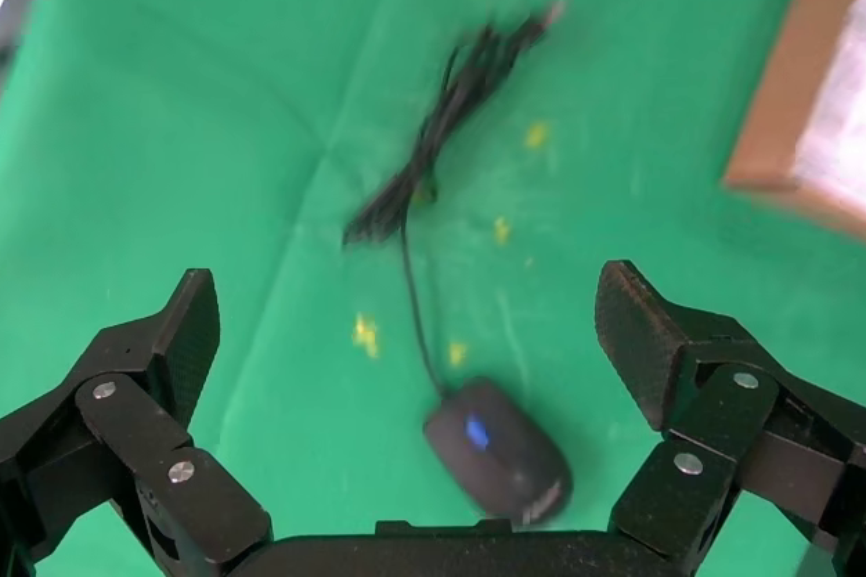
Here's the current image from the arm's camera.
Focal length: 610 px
**Question:** Which has the lower depth value, the box at (841, 147) or the mouse at (504, 460)?
(A) the mouse
(B) the box
**Answer:** A

**Question:** Estimate the mouse at (504, 460)'s real width, not how big it looks in the image.
(A) 102 mm
(B) 54 mm
(C) 195 mm
(D) 372 mm
**Answer:** B

**Question:** How long is the mouse at (504, 460), as best you can tell?
(A) 85 mm
(B) 144 mm
(C) 50 mm
(D) 245 mm
**Answer:** A

